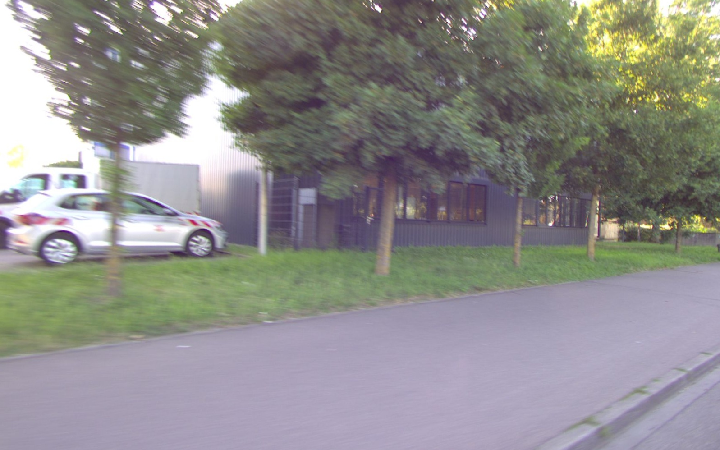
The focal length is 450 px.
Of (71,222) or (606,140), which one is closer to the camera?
(71,222)

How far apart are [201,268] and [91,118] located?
327 centimetres

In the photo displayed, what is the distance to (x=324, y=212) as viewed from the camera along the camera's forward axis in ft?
39.8

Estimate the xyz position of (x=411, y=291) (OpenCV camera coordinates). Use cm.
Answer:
(91, 112, 781)

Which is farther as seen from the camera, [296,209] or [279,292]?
[296,209]

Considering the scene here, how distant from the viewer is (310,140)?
6.41 metres

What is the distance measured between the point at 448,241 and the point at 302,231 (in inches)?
295

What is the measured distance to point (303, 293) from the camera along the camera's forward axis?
6884mm

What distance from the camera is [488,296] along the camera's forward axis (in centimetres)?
799

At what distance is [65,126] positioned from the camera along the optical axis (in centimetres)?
535

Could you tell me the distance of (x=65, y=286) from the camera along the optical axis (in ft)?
19.4

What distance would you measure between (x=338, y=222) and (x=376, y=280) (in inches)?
198

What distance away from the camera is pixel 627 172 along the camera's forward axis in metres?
13.0

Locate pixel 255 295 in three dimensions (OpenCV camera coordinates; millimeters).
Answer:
(-1519, 986, 6622)

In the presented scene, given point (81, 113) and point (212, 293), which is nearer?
point (81, 113)

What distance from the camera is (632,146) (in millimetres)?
13135

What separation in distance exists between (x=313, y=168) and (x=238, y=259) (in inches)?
104

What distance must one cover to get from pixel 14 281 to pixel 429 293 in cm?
625

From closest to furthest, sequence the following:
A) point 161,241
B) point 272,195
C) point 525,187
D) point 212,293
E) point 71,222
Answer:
point 212,293, point 71,222, point 161,241, point 525,187, point 272,195

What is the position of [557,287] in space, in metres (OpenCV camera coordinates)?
(4.24, 1.30, 9.37)

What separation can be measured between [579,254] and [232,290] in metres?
12.3

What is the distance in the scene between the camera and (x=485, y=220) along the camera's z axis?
19.3 meters

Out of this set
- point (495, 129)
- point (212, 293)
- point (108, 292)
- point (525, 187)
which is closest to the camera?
point (108, 292)
